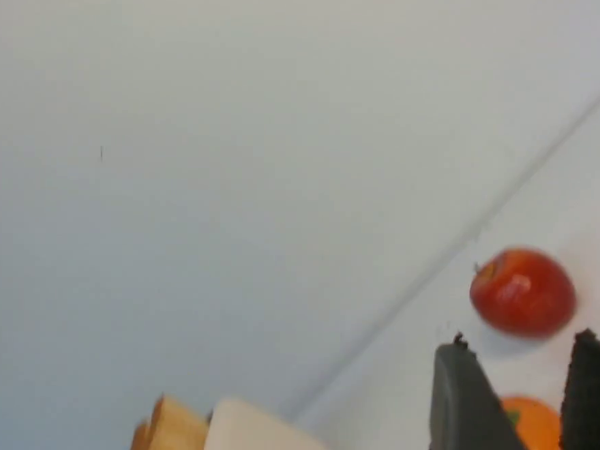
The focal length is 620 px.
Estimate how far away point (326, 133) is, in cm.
75.8
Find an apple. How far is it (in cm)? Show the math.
Pixel: (523, 291)
Edge pixels: (495, 256), (552, 334)
Size in pixels = √((552 − 495)² + (334 − 256)²) = 97 px
Real size ≈ 7.5 cm
Distance = focal length × real size / size in pixels = 620 × 7.5 / 97 = 47.9 cm
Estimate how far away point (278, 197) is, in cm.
79.5
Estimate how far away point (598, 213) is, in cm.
55.8
